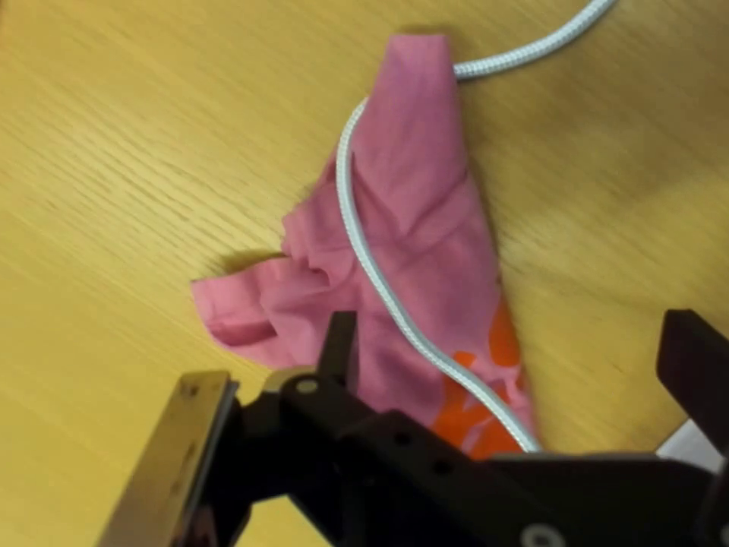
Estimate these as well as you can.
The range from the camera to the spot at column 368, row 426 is 3.8 inches.
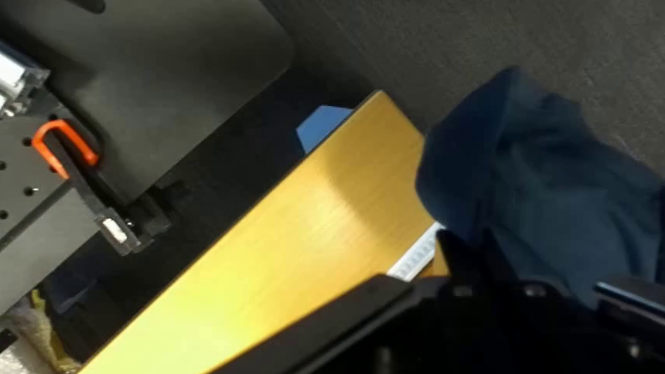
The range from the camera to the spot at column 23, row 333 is 38.1 inches.
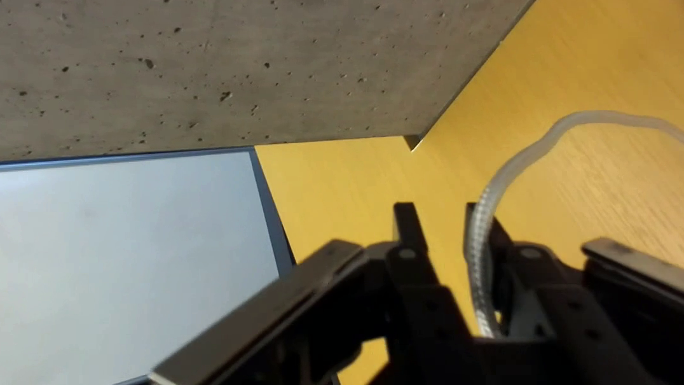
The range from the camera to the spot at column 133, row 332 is 77.0 inches.
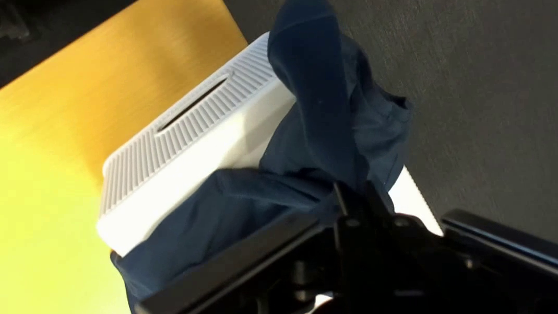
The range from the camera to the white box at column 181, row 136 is 14.6 inches.
